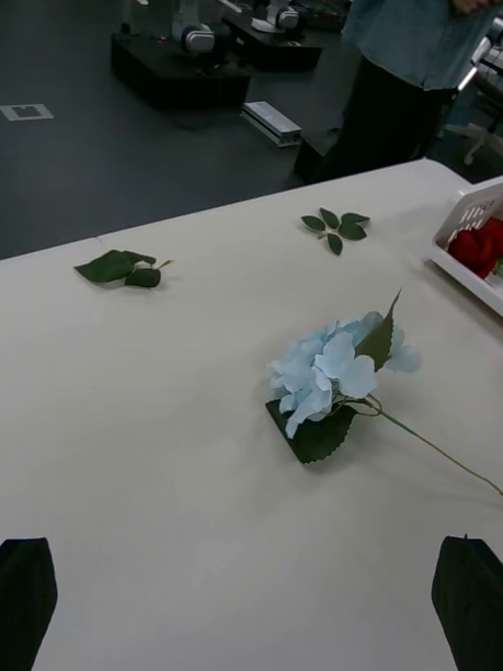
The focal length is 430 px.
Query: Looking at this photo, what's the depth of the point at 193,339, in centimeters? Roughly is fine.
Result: About 50 centimeters
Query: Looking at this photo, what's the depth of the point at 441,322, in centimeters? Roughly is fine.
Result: About 64 centimeters
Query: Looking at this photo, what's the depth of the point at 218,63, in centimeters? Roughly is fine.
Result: About 272 centimeters
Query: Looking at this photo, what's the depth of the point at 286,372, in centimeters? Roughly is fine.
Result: About 42 centimeters
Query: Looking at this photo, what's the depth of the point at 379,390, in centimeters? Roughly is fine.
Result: About 52 centimeters
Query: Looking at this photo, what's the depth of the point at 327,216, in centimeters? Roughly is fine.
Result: About 75 centimeters
